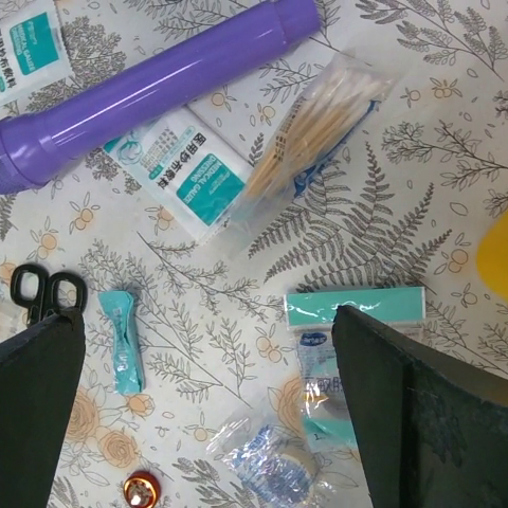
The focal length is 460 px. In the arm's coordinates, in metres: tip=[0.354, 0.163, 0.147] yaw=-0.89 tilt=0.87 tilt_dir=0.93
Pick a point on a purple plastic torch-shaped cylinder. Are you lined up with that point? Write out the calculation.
Purple plastic torch-shaped cylinder: pixel (33, 143)
Where the gripper would land if it went straight down: (276, 279)
Offset right in the image ~ -0.145 m
Offset up in the image ~ 0.086 m
Image right, in the arm's axes = (cos(yaw), sin(yaw)) = (cos(-0.89), sin(-0.89)) = (0.629, -0.777)
Image up, in the arm's axes = (-sin(yaw), cos(yaw)) = (0.777, 0.629)
Move = offset right * image right + offset up * image up = -0.145 * (0.629, -0.777) + 0.086 * (0.777, 0.629) = (-0.024, 0.167) m
New position = tip + move = (0.354, 0.163) + (-0.024, 0.167) = (0.330, 0.330) m
Length of the move = sqrt((-0.024)**2 + 0.167**2) = 0.169 m
Lined up (within 0.02 m)? 0.169 >= 0.02, so no
